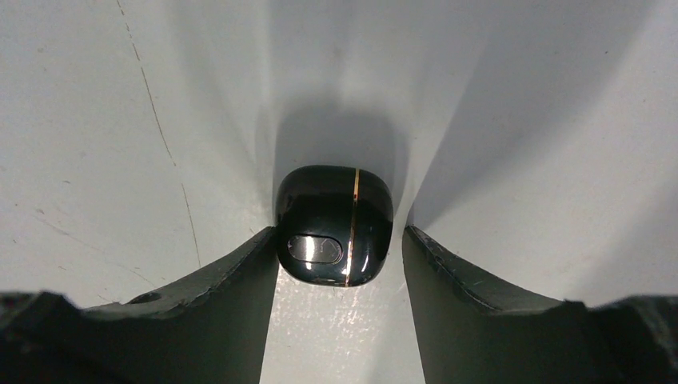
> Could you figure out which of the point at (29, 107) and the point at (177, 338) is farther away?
point at (29, 107)
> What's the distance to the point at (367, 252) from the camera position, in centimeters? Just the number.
12.6
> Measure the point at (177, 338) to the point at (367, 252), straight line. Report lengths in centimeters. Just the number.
7.8
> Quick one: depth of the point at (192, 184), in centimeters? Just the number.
14.2
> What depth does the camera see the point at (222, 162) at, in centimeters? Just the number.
13.6
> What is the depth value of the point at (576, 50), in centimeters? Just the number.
10.5
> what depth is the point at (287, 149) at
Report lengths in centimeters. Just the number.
13.1
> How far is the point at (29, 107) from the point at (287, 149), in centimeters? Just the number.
9.7
